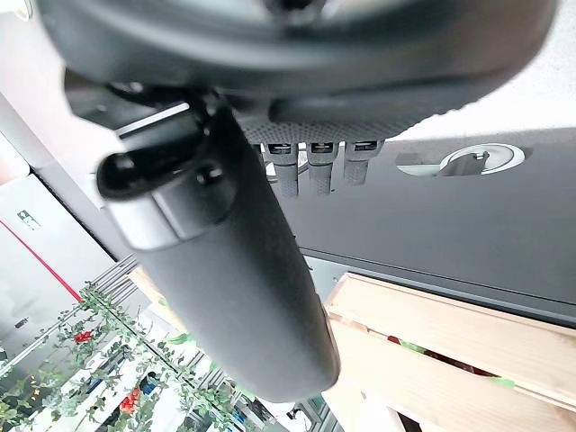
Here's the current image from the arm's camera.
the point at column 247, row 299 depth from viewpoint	6.9 cm
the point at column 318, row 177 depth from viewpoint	16.9 cm
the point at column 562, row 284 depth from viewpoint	28.0 cm
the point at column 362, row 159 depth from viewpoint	14.2 cm
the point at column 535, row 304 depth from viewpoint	27.9 cm
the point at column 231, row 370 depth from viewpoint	8.5 cm
